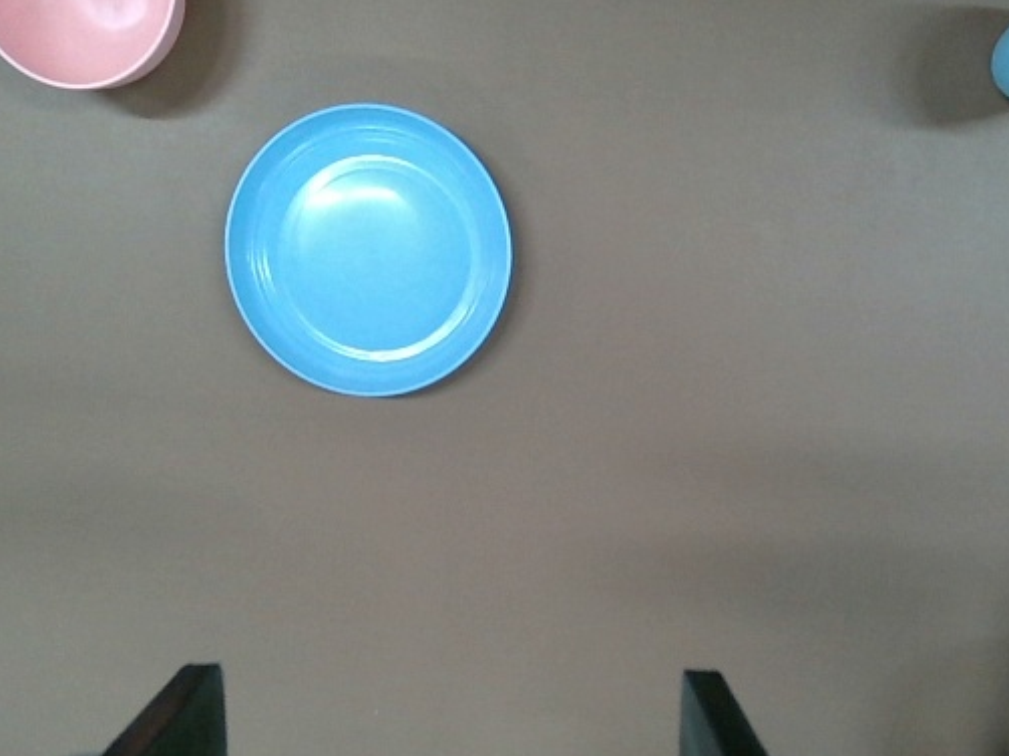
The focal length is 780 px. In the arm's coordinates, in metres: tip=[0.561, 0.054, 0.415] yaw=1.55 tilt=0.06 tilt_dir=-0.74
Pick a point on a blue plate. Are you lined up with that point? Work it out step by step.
Blue plate: pixel (370, 248)
Spot straight below the gripper: (513, 395)
Gap right in the image ~ -0.100 m
Gap up in the image ~ 0.107 m
Image right, in the arm's axes = (cos(yaw), sin(yaw)) = (cos(1.55), sin(1.55)) = (0.021, 1.000)
Image up, in the arm's axes = (-sin(yaw), cos(yaw)) = (-1.000, 0.021)
Move = gap right * image right + gap up * image up = -0.100 * (0.021, 1.000) + 0.107 * (-1.000, 0.021) = (-0.109, -0.098) m
Goal = tip + move = (0.561, 0.054) + (-0.109, -0.098) = (0.452, -0.044) m
Length of the move = sqrt((-0.109)**2 + (-0.098)**2) = 0.147 m
Lined up (within 0.02 m)? 0.147 >= 0.02, so no
